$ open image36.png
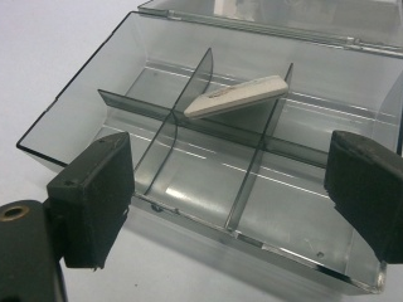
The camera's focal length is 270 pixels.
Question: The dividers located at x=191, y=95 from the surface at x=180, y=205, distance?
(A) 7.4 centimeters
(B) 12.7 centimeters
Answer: (A)

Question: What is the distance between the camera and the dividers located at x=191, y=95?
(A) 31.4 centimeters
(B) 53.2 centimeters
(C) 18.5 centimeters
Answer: (C)

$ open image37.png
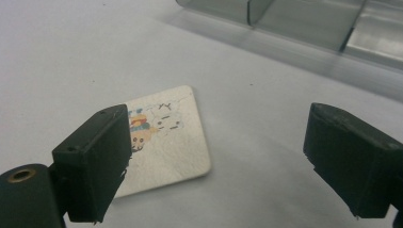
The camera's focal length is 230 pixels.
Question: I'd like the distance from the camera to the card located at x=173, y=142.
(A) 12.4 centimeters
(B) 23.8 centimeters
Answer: (A)

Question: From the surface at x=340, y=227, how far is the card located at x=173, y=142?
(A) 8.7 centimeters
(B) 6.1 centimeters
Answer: (A)

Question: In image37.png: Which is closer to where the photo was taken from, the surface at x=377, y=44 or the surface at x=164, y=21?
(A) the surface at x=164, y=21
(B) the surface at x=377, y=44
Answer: (B)

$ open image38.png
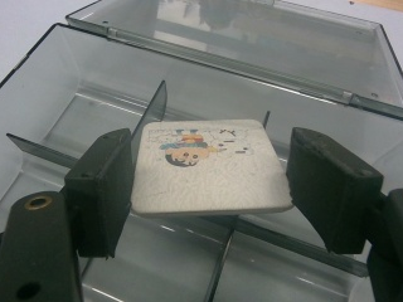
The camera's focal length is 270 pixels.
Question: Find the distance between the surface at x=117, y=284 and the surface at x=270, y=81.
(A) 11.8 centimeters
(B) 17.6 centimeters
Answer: (A)

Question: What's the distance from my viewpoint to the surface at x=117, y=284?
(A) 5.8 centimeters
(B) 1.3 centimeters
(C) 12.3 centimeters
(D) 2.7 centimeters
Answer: (C)

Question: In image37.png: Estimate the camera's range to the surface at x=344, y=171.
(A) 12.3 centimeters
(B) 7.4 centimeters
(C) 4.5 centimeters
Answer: (B)

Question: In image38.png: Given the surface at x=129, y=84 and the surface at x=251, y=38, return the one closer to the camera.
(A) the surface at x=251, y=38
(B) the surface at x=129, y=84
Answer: (B)

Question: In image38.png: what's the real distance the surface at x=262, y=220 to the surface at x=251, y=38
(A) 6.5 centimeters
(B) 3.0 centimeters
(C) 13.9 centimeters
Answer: (C)

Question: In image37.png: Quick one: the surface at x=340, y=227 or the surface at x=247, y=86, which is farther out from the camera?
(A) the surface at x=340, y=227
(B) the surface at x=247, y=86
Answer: (B)

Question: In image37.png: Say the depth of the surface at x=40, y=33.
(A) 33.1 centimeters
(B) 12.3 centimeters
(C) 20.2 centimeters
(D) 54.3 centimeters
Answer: (C)

